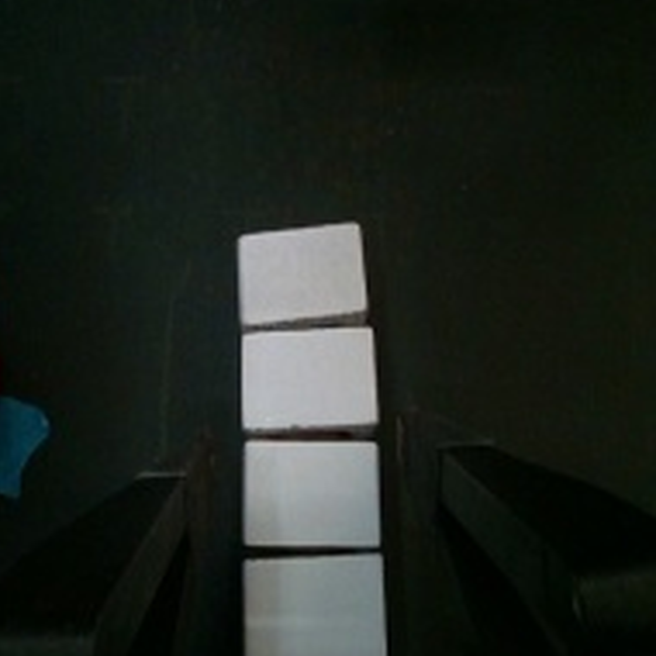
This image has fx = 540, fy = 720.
Input: The point at (623, 302) and the point at (25, 205): distance, in inches?
Output: About 8.5 inches
Input: Guess how far the point at (516, 284) is from the lens. [inches]
Output: About 7.6 inches
Input: What's the camera's distance to the point at (67, 471), in inches?
Output: About 7.0 inches
